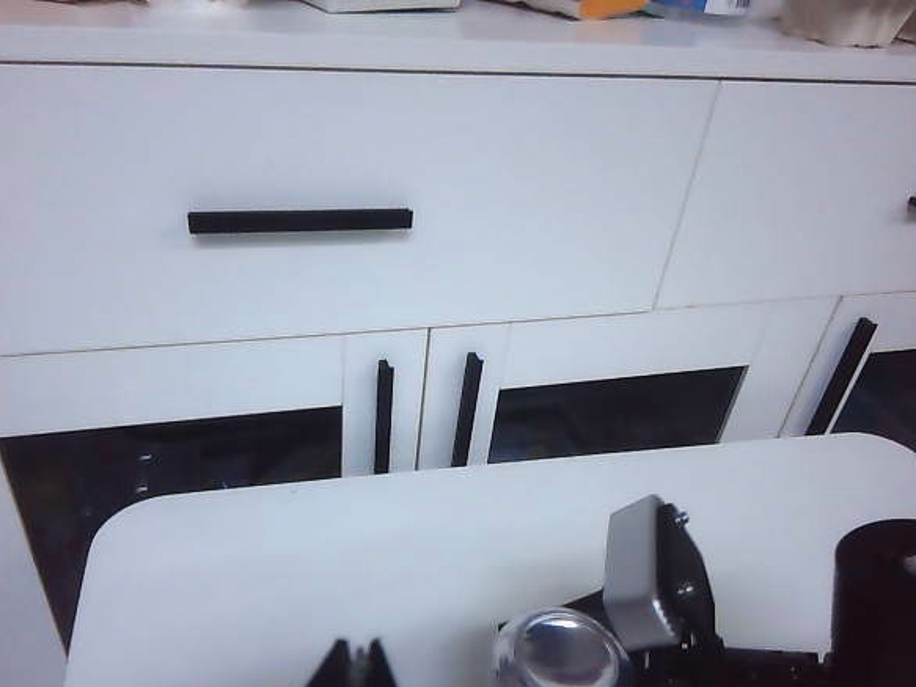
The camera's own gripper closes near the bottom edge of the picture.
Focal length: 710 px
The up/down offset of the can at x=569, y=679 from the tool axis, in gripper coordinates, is 19.7 cm down.
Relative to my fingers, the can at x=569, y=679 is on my right.
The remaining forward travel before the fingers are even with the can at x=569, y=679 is 15.4 cm.
